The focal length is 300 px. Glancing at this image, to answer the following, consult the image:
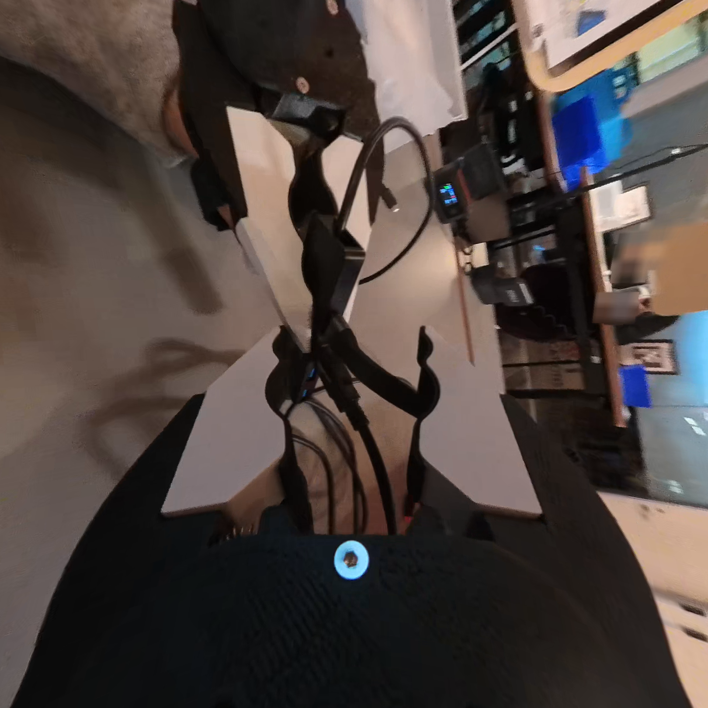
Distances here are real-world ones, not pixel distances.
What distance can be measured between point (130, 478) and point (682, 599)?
16.064 feet

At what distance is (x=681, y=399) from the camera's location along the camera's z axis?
2.77m

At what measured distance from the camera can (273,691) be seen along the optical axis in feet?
0.12

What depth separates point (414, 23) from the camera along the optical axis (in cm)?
35.2

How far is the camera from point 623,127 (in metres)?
1.75

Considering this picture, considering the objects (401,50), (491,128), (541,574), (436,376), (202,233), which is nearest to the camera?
(541,574)

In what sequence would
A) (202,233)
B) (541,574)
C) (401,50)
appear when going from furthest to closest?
(401,50) > (202,233) > (541,574)

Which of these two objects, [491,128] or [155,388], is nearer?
[155,388]

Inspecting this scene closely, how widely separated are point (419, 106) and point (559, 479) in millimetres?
373

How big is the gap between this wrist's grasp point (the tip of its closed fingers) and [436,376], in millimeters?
65

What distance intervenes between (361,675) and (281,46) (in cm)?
18.7

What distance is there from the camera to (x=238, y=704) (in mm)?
37

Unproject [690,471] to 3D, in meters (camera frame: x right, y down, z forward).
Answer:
(3.148, 1.098, 2.776)

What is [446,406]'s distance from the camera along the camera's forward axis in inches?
3.43

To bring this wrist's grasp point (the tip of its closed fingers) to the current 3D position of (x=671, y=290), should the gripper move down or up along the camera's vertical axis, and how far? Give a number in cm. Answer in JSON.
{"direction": "up", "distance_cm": 25.1}

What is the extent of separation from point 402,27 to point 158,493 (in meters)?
0.49

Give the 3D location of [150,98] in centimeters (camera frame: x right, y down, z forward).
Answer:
(-10.0, -12.5, 14.5)

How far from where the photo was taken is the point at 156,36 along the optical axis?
0.442 feet

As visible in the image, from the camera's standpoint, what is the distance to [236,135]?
116 mm

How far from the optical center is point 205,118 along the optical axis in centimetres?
11.0

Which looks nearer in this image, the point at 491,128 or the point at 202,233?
the point at 202,233

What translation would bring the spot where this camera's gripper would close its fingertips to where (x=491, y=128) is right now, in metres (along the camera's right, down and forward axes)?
(0.274, -0.435, 0.439)

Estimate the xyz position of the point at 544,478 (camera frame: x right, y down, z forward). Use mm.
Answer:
(43, 28, 67)

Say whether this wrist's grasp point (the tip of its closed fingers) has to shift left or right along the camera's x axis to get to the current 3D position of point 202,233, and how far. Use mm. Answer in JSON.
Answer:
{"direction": "left", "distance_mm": 104}

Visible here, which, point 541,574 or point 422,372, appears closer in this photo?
point 541,574

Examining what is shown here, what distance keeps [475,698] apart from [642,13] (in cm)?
63.0
